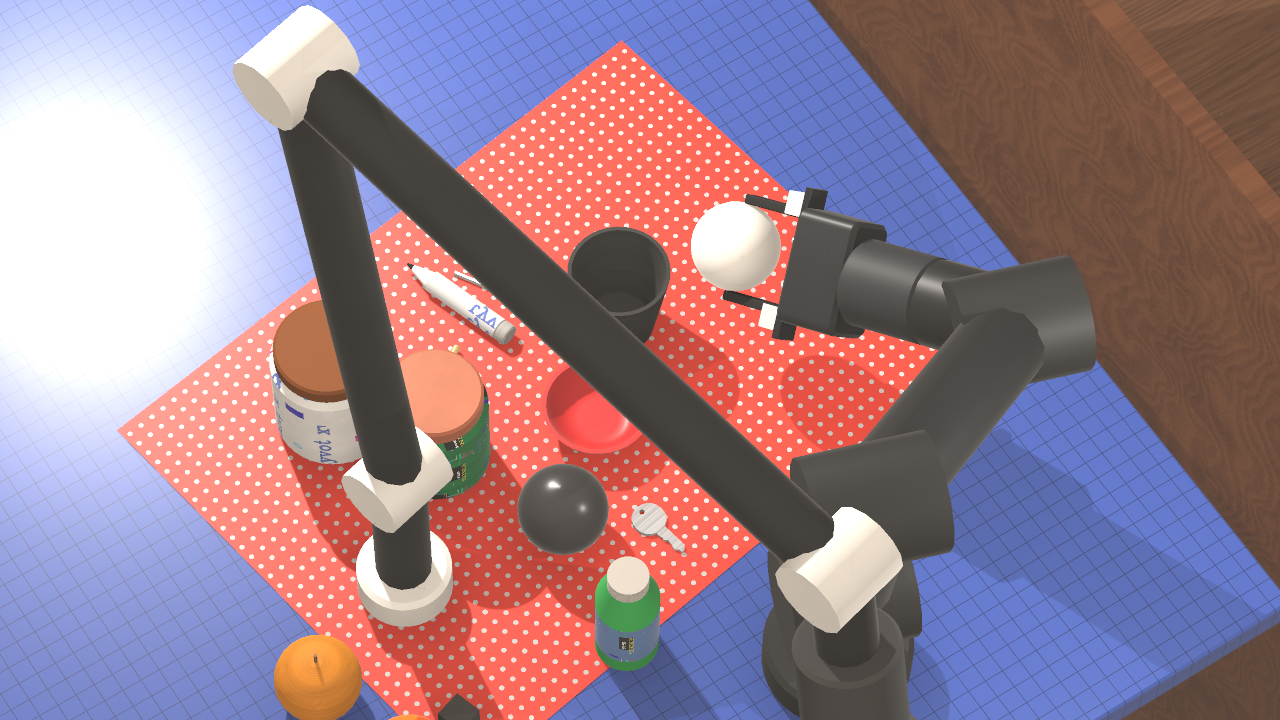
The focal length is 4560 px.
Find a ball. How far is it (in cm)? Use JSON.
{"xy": [563, 509], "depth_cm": 328.0}
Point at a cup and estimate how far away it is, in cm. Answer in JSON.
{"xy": [623, 275], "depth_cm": 342.1}
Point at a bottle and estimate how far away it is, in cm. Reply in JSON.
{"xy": [627, 615], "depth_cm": 321.7}
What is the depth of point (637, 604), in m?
3.213
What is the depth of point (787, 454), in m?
3.376
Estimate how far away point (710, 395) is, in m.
3.399
